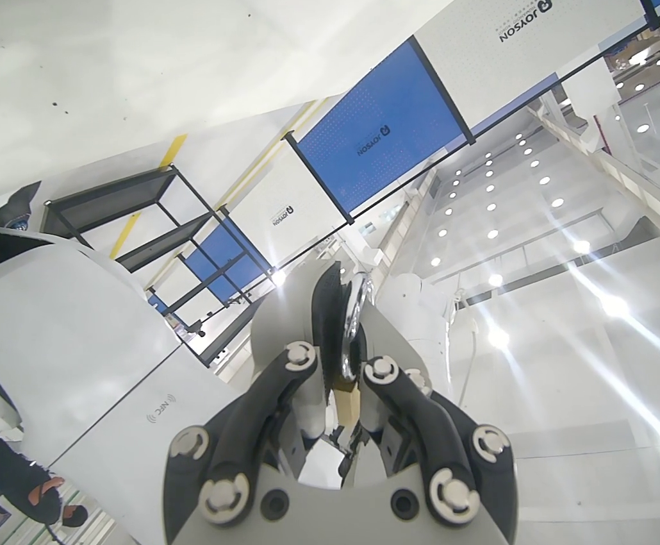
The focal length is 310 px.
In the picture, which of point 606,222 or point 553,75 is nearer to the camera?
point 553,75

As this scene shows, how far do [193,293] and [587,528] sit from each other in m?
7.769

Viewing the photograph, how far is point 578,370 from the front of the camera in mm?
6151

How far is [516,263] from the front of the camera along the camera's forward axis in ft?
25.575

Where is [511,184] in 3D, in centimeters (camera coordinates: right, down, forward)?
(536.7, -261.8, 884.5)

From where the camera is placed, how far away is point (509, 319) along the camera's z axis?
291.91 inches

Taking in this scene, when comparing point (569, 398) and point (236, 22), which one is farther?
point (569, 398)

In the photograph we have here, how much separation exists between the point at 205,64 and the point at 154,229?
3323mm

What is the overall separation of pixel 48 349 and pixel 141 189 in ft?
6.428

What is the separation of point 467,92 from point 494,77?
221 mm

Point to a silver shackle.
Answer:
[350, 314]

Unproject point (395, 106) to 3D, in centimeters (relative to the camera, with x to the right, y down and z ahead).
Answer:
(58.6, -149.7, 280.2)

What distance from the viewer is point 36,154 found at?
0.186 metres

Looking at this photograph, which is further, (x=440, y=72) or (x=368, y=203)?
(x=368, y=203)

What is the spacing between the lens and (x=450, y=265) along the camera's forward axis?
340.93 inches

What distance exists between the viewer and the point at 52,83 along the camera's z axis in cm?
14.7

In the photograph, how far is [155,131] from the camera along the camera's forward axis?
0.874 feet

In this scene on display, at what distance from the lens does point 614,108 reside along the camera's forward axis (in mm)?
6751
